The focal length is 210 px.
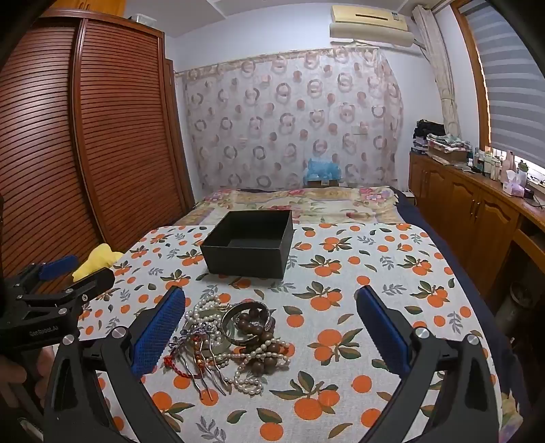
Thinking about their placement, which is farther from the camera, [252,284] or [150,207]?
[150,207]

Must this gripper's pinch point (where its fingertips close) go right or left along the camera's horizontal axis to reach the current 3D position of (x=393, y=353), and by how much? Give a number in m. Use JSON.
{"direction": "right", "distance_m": 0.047}

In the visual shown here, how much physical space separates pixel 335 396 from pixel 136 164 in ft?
4.124

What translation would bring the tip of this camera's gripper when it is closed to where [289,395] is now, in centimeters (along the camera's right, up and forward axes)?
(1.6, -12.5, 2.9)

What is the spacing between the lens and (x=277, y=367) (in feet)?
0.619

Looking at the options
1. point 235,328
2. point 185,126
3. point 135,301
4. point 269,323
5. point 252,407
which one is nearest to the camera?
point 252,407

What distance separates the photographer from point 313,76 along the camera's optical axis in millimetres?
1643

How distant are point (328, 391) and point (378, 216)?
3.547 ft

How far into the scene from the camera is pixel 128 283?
0.332 metres

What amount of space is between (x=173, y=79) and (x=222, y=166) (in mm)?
1251

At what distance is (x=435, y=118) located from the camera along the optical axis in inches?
57.84

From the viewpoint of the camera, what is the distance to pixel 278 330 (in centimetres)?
23.2

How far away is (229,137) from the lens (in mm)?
2084

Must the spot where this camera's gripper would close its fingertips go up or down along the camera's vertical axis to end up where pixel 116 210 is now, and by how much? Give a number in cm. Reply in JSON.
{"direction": "up", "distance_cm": 13.6}

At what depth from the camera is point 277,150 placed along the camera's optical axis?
2076 mm

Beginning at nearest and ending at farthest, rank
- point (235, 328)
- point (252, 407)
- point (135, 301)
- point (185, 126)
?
point (252, 407), point (235, 328), point (135, 301), point (185, 126)

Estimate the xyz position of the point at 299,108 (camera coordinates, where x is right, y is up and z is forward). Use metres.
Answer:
(0.282, 1.216, 1.837)

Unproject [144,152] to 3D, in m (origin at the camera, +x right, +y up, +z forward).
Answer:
(-0.741, 0.454, 1.000)

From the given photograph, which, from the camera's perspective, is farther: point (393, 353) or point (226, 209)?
point (226, 209)

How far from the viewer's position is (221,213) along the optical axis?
1.310 m

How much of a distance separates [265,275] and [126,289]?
269 millimetres

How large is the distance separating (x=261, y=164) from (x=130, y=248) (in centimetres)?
189.9

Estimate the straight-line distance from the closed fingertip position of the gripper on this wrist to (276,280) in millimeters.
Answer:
187

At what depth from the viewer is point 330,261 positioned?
0.335 m

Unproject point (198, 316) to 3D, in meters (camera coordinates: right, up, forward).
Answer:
(-0.095, -0.112, 0.244)

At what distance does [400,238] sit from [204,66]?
2475 mm

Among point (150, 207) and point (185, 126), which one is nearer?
point (150, 207)
